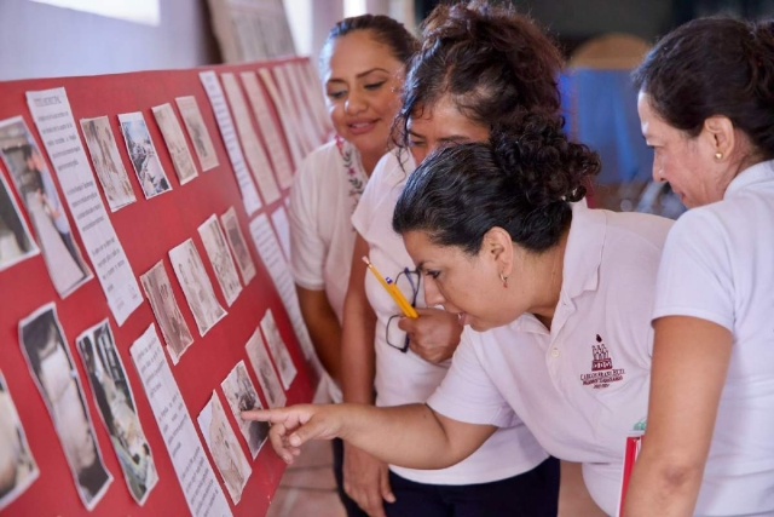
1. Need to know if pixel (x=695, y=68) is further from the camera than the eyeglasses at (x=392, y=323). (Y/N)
N.
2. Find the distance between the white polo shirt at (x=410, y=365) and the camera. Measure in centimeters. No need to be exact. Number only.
211
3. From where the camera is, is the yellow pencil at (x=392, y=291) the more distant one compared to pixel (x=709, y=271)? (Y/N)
Y.
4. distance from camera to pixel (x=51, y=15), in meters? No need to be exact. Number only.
2.16
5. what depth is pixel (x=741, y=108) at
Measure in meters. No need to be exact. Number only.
1.68
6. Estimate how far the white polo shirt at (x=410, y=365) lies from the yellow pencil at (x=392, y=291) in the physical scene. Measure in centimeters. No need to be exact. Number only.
13
